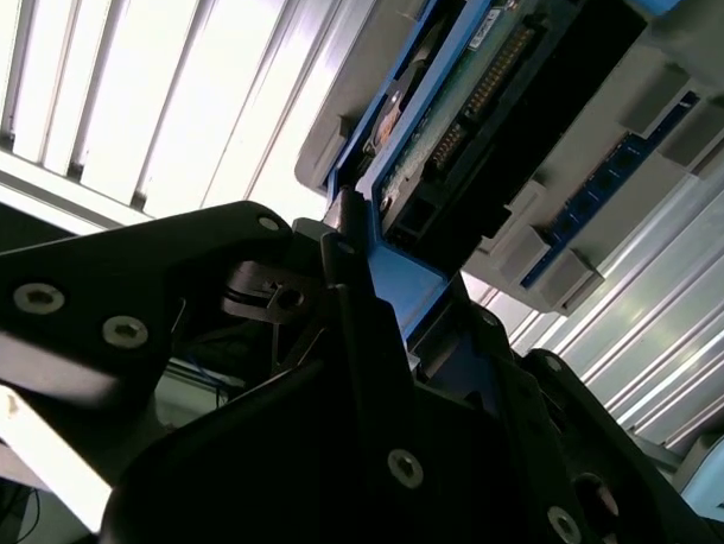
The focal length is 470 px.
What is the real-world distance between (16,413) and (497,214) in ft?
0.342

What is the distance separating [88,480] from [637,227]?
334 millimetres

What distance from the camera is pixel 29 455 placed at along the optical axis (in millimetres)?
67

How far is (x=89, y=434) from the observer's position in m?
0.063

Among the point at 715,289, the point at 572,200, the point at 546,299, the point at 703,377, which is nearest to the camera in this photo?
the point at 572,200

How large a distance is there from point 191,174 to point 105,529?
0.862 ft

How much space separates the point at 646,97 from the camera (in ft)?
0.844

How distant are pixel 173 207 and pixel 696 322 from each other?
15.00 inches

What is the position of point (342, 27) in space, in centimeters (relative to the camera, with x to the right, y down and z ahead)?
(-1.0, -12.9, 24.7)

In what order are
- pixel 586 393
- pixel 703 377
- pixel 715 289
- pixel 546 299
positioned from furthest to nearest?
pixel 703 377 > pixel 715 289 > pixel 546 299 > pixel 586 393

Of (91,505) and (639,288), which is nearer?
(91,505)

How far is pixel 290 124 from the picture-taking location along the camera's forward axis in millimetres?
272

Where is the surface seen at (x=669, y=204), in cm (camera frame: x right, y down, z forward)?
(19.7, -4.3, 30.1)

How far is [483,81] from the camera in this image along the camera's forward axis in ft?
0.355

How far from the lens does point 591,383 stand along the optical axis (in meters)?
0.378

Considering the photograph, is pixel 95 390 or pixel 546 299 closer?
pixel 95 390

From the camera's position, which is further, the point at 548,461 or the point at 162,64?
the point at 162,64

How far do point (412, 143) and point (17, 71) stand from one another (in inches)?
9.71

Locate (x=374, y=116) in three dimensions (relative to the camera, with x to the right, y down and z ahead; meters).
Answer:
(0.006, -0.071, 0.215)

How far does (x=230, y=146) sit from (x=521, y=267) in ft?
0.630

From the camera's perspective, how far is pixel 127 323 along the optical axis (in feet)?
0.227

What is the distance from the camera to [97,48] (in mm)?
249

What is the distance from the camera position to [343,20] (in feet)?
0.804
